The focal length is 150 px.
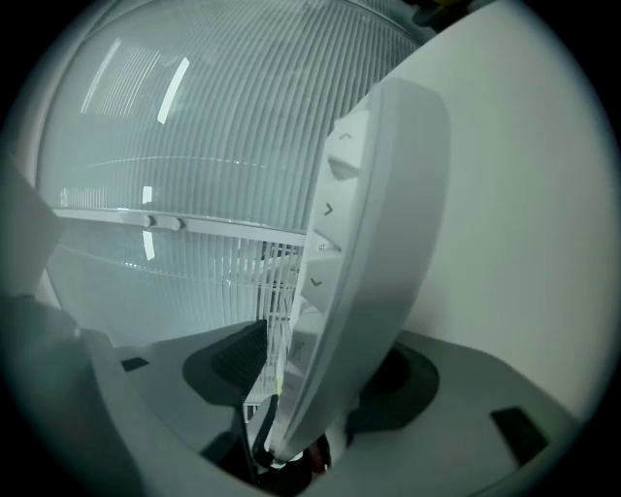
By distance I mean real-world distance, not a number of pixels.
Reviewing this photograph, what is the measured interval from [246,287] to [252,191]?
0.260 metres

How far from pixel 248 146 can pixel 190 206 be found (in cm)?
20.1

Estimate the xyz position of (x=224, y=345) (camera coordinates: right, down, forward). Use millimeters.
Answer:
(-36, 41, 50)

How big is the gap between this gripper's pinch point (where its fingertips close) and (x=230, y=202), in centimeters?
32.0

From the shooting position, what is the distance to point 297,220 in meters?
0.366

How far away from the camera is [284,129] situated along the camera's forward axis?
0.292m

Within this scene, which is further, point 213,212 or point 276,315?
point 276,315

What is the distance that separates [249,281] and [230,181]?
264 millimetres

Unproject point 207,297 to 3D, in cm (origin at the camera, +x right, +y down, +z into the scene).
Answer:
(-30.7, 14.9, 36.9)

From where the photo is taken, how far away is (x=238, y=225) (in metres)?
0.321

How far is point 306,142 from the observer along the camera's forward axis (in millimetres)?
312

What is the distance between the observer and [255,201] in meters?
0.329

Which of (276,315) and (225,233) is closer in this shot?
(225,233)

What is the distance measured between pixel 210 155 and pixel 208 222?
16.0cm

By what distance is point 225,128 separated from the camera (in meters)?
0.259

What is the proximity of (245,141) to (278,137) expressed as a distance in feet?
0.256

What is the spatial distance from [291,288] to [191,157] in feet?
1.426

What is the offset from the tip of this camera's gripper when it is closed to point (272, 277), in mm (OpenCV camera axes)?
(-101, 31, 291)

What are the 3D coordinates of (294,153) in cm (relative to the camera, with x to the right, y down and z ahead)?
(-3.9, -22.5, 31.7)

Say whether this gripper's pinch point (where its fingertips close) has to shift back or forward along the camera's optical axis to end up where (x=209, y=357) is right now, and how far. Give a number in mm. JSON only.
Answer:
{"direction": "back", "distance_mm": 67}

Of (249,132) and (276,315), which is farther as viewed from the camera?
(276,315)

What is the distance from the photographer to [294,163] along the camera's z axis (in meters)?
0.324

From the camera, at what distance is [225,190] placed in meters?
0.305

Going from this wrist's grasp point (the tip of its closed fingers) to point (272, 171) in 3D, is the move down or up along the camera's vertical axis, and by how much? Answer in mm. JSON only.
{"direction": "up", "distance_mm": 233}

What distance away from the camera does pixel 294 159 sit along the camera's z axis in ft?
1.054
